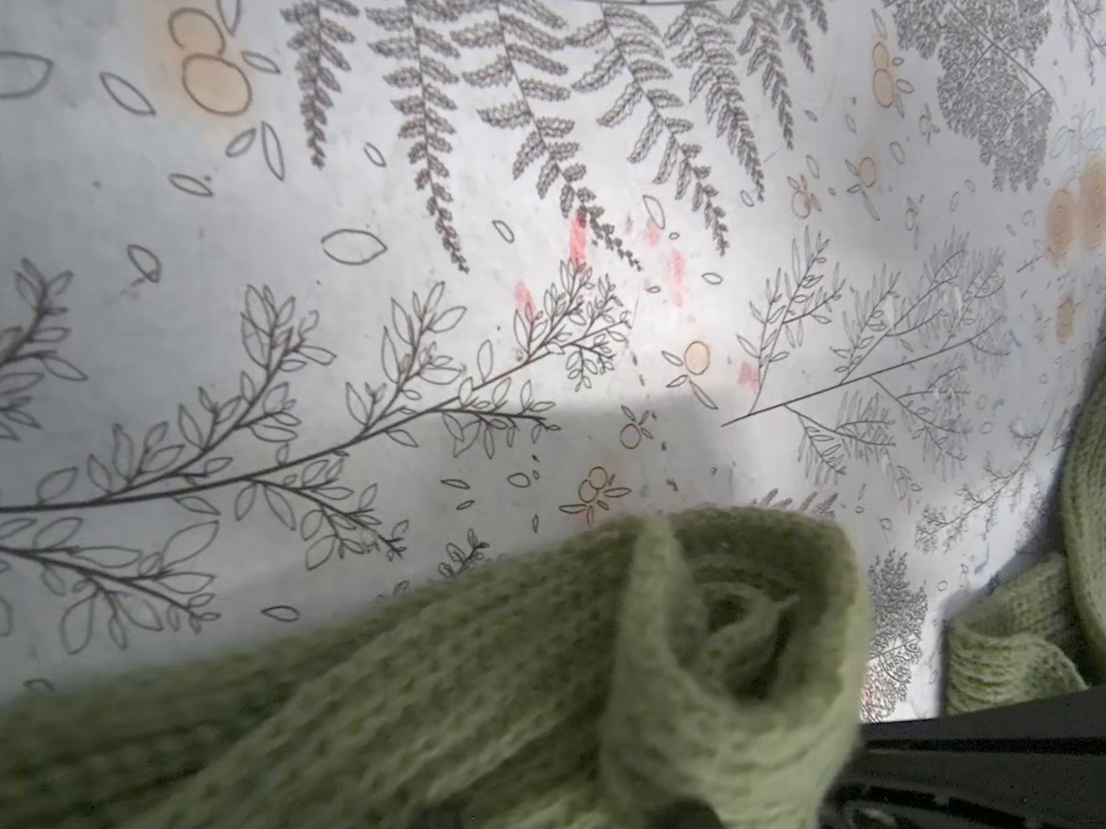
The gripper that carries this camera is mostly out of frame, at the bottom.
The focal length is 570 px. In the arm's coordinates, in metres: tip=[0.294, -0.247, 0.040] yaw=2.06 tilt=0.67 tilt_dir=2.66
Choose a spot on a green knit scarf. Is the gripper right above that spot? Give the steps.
Green knit scarf: at (1047, 637)
Going straight down, the gripper lands at: (478, 738)
Gap right in the picture ≈ 0.265 m
Gap up in the picture ≈ -0.026 m, ignoring height (the point only appears above the landing spot because of the viewpoint)
Picture right, in the arm's axes = (cos(yaw), sin(yaw)) = (cos(2.06), sin(2.06)) = (-0.470, 0.883)
Picture up, in the arm's axes = (-sin(yaw), cos(yaw)) = (-0.883, -0.470)
Move = gap right * picture right + gap up * picture up = 0.265 * (-0.470, 0.883) + (-0.026) * (-0.883, -0.470) = (-0.102, 0.246) m
Target = tip + move = (0.294, -0.247) + (-0.102, 0.246) = (0.192, -0.001) m
Distance to move = sqrt((-0.102)^2 + 0.246^2) = 0.266 m
Lined up (within 0.02 m)? 0.266 >= 0.02, so no
